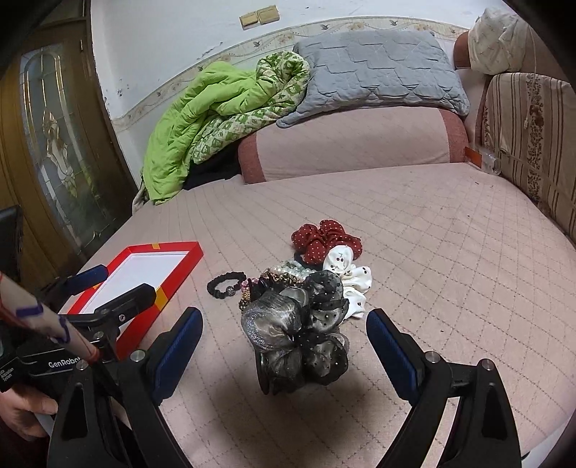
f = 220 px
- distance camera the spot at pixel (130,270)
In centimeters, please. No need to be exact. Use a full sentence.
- From the lens, the spot at pixel (130,270) is about 41 cm away.
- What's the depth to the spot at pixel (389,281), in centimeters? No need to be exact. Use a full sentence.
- The spot at pixel (389,281) lies at roughly 25 cm from the camera.
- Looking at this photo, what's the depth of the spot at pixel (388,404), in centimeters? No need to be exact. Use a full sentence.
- The camera is separated from the spot at pixel (388,404) by 14 cm.
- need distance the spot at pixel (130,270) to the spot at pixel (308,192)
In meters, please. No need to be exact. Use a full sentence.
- Between the spot at pixel (130,270) and the spot at pixel (308,192), the distance is 0.46 m.
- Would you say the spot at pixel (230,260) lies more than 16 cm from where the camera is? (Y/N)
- Y
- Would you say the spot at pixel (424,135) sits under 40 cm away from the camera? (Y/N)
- N
